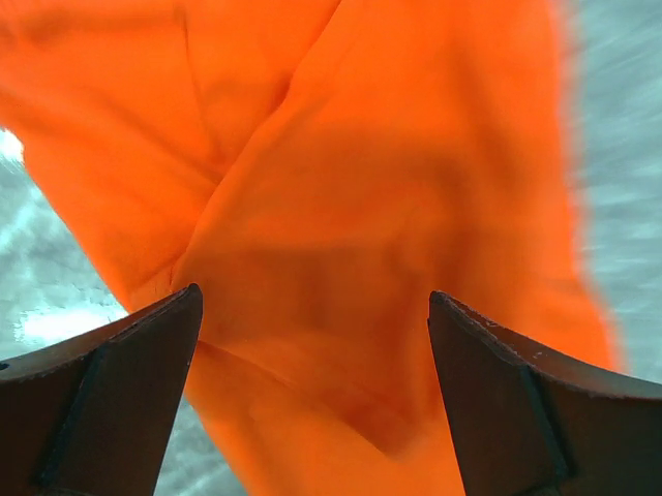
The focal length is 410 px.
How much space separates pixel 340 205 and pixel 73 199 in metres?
0.108

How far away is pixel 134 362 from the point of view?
0.327 feet

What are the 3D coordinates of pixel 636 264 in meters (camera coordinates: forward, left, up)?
(0.227, -0.174, -0.008)

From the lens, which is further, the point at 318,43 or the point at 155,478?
the point at 318,43

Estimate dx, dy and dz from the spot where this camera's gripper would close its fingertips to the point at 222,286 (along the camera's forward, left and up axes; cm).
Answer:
(2.4, 4.0, 0.2)

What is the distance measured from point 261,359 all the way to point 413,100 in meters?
0.134

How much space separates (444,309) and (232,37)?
134 mm

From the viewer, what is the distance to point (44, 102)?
0.149 metres

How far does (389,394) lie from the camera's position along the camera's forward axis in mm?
190

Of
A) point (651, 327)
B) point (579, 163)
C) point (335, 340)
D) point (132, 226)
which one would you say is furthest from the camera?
point (651, 327)

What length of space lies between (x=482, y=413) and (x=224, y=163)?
134 mm

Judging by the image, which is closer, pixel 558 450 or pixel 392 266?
pixel 558 450

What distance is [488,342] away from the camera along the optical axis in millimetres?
94

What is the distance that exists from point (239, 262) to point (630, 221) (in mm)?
211

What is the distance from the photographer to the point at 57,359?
0.081 meters

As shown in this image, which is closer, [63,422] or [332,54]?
[63,422]

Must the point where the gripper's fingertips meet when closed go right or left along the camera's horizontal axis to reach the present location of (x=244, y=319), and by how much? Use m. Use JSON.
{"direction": "left", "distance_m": 0.031}

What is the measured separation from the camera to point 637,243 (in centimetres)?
22.4

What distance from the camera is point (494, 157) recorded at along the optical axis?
0.615 feet

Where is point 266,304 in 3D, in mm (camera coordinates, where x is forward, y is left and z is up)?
(178, 28, -24)

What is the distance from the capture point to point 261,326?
17.8 cm

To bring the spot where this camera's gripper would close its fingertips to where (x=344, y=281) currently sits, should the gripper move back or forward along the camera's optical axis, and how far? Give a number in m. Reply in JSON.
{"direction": "forward", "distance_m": 0.034}

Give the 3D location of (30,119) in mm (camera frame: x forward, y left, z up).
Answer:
(149, 111, 49)

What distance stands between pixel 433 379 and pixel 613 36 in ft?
0.622

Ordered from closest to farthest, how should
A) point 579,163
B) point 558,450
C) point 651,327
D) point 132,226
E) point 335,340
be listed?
point 558,450
point 132,226
point 335,340
point 579,163
point 651,327

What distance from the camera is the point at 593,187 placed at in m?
0.211

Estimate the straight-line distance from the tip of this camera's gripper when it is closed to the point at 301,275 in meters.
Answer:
0.032
